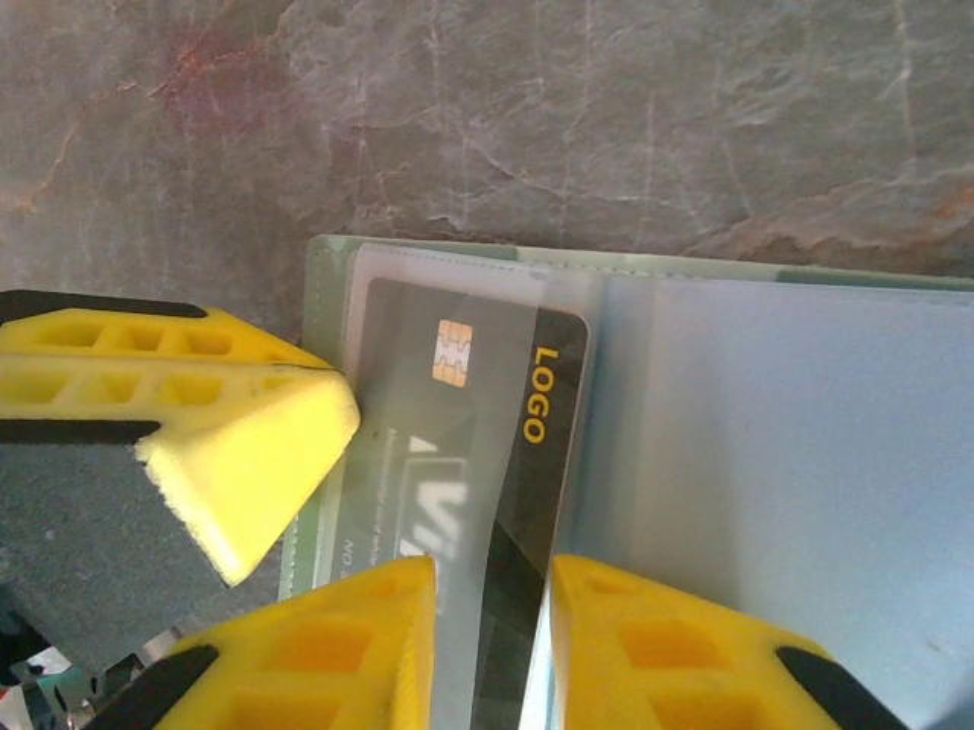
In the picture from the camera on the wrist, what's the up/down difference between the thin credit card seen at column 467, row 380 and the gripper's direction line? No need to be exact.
1 inch up

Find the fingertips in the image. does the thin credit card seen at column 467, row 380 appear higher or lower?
higher

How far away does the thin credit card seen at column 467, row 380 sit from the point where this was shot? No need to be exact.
4 inches

